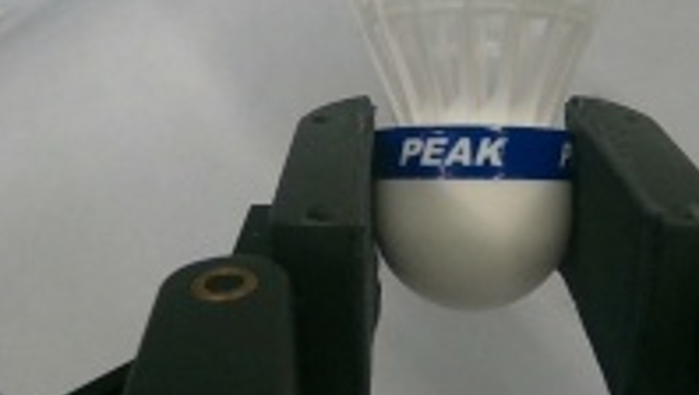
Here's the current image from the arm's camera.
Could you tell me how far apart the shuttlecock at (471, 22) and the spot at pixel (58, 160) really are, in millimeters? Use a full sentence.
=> From the shuttlecock at (471, 22) to the spot at pixel (58, 160) it is 110mm.
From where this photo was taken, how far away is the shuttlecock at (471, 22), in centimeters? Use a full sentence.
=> Along the camera's viewing axis, the shuttlecock at (471, 22) is 9.6cm out.
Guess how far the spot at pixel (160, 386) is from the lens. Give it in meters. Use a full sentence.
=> In camera coordinates, the spot at pixel (160, 386) has a depth of 0.062m.
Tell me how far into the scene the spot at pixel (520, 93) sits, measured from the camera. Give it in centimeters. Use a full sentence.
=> The camera sees the spot at pixel (520, 93) at a depth of 9.9cm.
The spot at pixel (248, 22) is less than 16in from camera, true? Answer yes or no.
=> Yes
